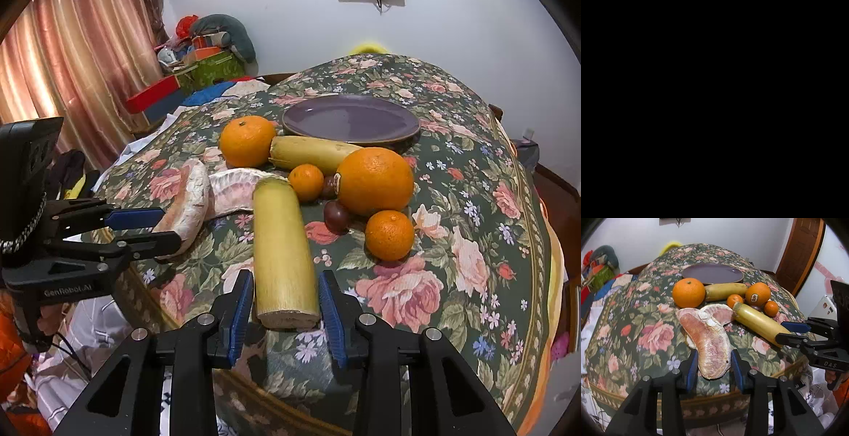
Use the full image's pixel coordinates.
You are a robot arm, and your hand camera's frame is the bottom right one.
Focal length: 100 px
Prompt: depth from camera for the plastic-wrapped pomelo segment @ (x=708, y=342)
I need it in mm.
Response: Looks like 121 mm.

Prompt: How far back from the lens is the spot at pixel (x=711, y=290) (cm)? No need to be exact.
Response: About 20 cm.

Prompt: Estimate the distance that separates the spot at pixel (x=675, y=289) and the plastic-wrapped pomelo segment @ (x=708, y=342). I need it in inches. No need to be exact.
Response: Approximately 5 in.

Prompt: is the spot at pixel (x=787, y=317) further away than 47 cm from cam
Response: no

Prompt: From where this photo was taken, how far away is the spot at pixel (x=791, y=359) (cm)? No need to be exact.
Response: Depth: 14 cm.

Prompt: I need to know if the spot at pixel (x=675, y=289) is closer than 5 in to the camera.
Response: no

